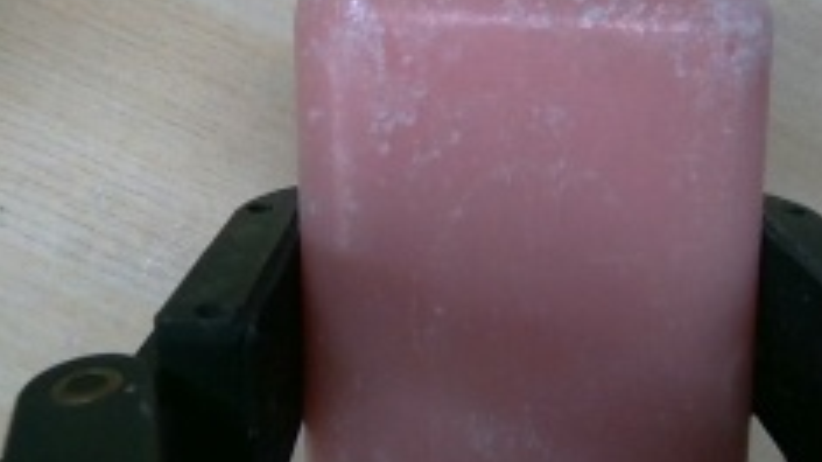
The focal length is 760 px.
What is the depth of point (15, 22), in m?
0.131
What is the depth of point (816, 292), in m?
0.075
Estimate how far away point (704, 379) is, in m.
0.076
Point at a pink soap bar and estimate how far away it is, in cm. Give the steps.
Pixel: (533, 96)
Edge pixels: (306, 287), (753, 287)
Apparent size = 753 - 306 = 447 px
Real size: about 4.5 cm
Depth = focal length * real size / apparent size = 760 * 4.5 / 447 = 7.7 cm
